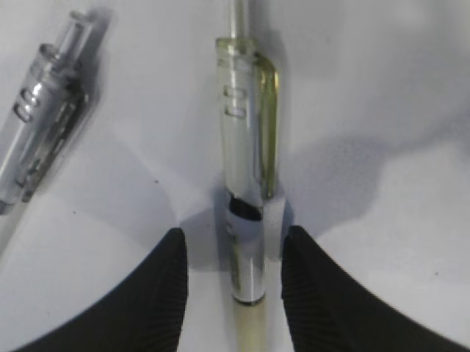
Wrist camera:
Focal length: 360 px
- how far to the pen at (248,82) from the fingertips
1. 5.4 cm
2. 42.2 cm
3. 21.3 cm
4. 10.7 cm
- 1. 5.4 cm
